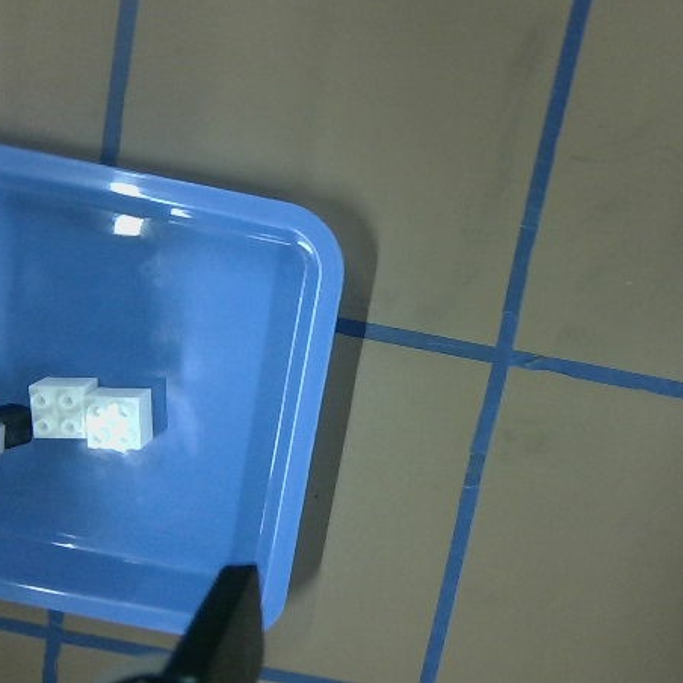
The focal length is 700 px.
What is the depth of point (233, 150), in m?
0.399
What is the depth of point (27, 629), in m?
0.461
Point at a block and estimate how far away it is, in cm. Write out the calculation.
Pixel: (56, 398)
Opposite edges: (63, 378), (63, 437)
Size in the image = 437 - 378 = 59 px
Real size: about 3.4 cm
Distance from the camera = focal length * real size / size in the image = 700 * 3.4 / 59 = 40.3 cm
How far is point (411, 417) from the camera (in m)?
0.425
